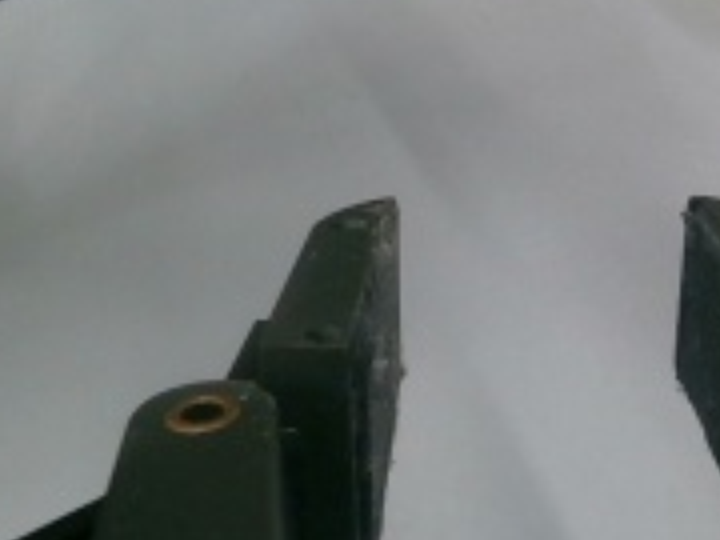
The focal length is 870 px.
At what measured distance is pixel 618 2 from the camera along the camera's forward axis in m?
0.286

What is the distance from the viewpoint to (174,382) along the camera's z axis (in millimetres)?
253

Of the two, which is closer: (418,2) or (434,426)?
(434,426)

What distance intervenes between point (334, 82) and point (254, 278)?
8.5 centimetres

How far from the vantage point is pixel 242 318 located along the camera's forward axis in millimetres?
259

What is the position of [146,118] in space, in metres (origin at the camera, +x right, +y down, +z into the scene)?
(-0.078, -0.057, 0.335)

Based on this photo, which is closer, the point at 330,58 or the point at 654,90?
the point at 654,90

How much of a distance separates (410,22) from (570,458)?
0.603 ft

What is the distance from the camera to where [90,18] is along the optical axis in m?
0.393

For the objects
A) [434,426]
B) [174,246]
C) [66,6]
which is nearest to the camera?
[434,426]

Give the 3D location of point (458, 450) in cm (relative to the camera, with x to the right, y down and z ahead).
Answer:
(2.4, 4.3, 20.9)

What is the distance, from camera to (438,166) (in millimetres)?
268

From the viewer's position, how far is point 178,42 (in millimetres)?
360

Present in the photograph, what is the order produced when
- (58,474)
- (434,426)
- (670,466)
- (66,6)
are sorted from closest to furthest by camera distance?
1. (670,466)
2. (434,426)
3. (58,474)
4. (66,6)

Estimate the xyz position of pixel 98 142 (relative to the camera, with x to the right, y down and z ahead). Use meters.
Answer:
(-0.095, -0.048, 0.335)

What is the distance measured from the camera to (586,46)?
27.9cm

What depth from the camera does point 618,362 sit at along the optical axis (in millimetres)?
207

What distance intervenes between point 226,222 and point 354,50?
8.4 cm

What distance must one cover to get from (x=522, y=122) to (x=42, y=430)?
16.7cm

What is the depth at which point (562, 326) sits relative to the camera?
21.9cm

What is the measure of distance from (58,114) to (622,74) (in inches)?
8.66

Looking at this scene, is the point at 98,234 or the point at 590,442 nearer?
the point at 590,442

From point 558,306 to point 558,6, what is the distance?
12.7 cm
